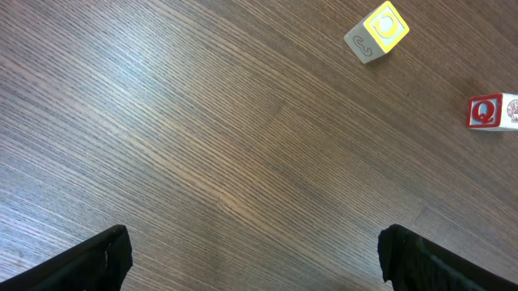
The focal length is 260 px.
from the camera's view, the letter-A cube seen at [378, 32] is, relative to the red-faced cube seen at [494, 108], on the left.
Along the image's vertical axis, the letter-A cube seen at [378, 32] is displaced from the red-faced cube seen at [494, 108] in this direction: up.
